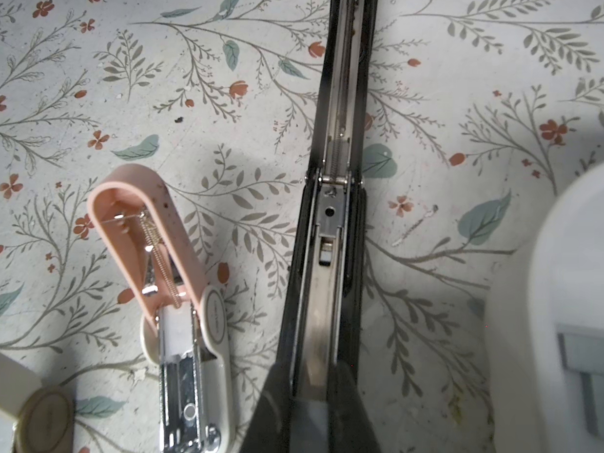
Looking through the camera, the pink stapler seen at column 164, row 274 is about 14 centimetres away.
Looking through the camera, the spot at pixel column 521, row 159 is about 16 centimetres away.
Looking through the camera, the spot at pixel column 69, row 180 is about 19 centimetres away.
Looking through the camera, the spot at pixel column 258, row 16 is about 21 centimetres away.
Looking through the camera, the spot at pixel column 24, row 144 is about 20 centimetres away.
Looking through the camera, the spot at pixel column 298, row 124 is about 18 centimetres away.
